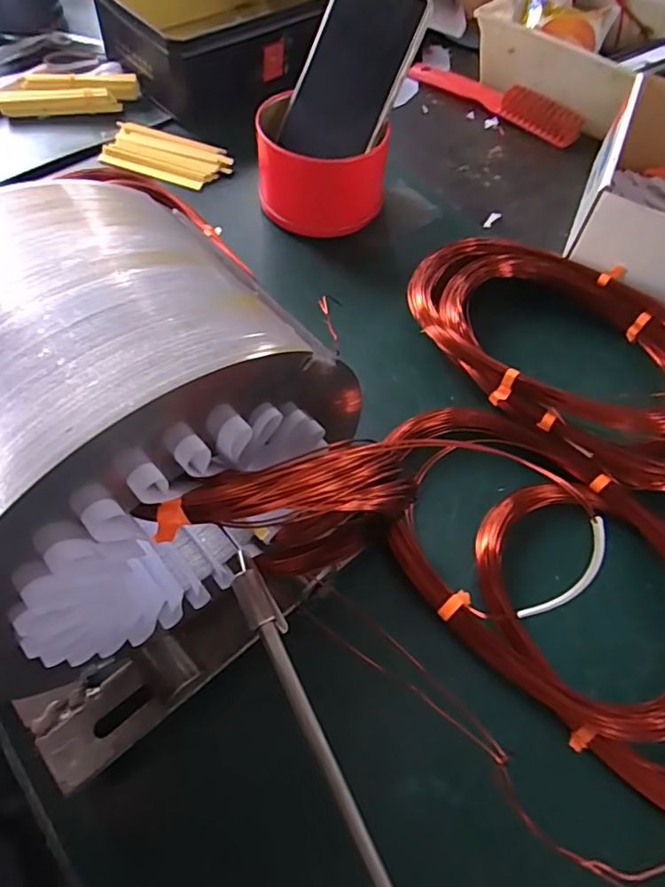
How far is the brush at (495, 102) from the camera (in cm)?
54.8
